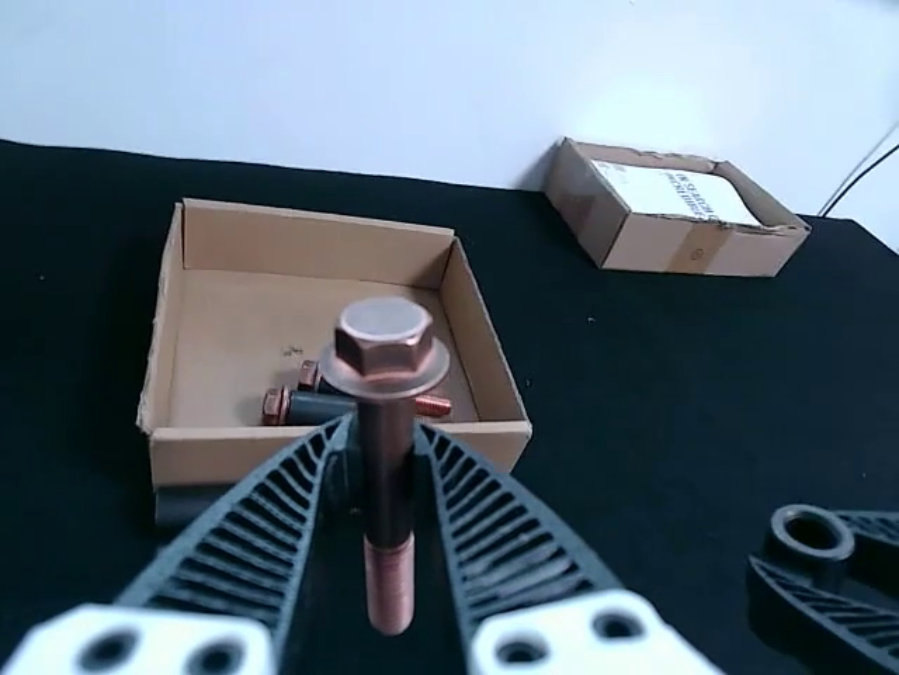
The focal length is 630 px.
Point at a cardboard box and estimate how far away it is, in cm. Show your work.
Position in the image: (622, 239)
Endpoints: (550, 198), (807, 233)
Apparent size = sqrt((807 - 550)^2 + (233 - 198)^2) = 259 px
Actual size: about 25.5 cm
Distance from the camera = focal length * actual size / apparent size = 630 * 25.5 / 259 = 62.0 cm
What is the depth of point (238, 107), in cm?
55.4
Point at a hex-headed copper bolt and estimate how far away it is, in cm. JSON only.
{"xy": [385, 359], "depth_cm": 10.5}
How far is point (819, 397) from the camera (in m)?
0.494
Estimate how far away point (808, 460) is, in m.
0.429
